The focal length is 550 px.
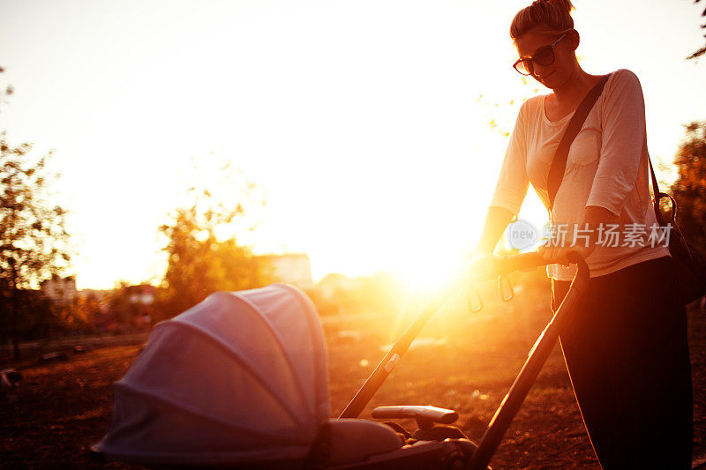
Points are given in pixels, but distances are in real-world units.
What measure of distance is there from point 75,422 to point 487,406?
6.17 m

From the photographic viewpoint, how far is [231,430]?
1.60 meters

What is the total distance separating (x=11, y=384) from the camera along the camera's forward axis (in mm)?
13133

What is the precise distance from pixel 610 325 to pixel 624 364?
0.52 feet

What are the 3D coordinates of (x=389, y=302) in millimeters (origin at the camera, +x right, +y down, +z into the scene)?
(3562, 6609, 53750)

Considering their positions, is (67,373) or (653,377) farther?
(67,373)

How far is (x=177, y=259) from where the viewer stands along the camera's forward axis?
35000mm

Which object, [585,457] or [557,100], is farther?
[585,457]

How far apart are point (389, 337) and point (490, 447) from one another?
20081 millimetres

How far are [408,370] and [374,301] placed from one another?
1867 inches

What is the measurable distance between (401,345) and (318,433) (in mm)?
818

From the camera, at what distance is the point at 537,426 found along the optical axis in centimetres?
539

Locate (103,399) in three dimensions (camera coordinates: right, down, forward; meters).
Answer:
(-4.93, 3.26, 10.93)

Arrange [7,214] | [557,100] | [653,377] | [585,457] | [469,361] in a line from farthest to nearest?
1. [7,214]
2. [469,361]
3. [585,457]
4. [557,100]
5. [653,377]

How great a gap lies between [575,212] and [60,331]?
63033mm

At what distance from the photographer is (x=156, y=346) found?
1691 mm

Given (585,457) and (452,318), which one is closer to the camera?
(585,457)

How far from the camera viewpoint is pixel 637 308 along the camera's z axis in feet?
7.09

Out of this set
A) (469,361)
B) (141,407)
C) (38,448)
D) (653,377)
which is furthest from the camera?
(469,361)

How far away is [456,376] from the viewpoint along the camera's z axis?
9641 mm

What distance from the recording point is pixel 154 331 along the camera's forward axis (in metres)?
1.76

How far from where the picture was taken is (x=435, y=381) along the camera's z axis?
927 centimetres

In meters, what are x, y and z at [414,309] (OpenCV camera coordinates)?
(0.36, 0.43, 3.23)
